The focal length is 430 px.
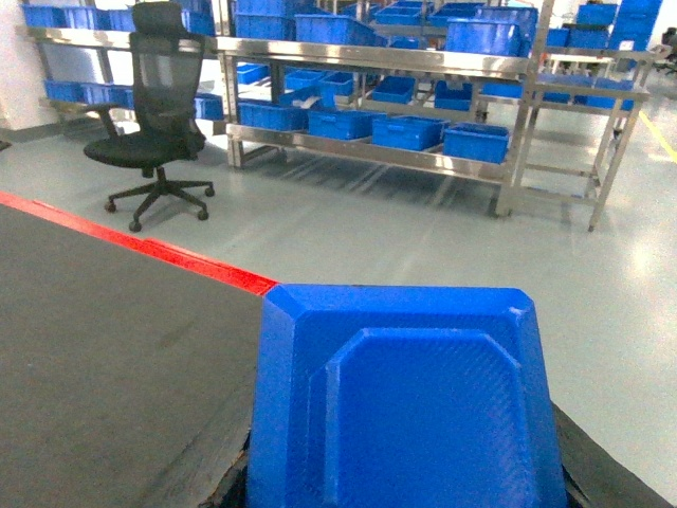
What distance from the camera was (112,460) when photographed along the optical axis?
30.6 centimetres

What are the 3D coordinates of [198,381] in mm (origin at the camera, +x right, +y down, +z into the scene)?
(-133, 103, 379)

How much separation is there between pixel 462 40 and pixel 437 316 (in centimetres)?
251.6

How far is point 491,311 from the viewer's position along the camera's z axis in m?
0.07

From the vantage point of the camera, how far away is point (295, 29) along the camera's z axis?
8.703 ft

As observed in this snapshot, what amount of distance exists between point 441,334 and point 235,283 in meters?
0.48

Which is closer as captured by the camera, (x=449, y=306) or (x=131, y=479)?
(x=449, y=306)

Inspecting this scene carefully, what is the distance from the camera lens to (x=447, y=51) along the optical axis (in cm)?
227.5

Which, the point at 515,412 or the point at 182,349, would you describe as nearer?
the point at 515,412

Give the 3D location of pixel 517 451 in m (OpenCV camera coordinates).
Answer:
(0.025, 0.028, 0.064)

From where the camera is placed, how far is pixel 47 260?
21.59 inches

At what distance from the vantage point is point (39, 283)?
19.81 inches

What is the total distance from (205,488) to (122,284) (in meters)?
0.51

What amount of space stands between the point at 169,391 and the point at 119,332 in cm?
10.8

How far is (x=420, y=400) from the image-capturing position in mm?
64

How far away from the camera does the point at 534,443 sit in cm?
6.5

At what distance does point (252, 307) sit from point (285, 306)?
0.42m

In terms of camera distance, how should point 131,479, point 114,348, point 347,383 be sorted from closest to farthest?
point 347,383, point 131,479, point 114,348

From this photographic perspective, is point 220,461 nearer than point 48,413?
Yes

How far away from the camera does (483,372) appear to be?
6.4 centimetres

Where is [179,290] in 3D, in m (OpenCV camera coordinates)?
(-0.197, 0.029, 0.499)

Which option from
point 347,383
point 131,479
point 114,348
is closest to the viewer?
point 347,383

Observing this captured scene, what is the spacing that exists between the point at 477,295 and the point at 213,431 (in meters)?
0.05
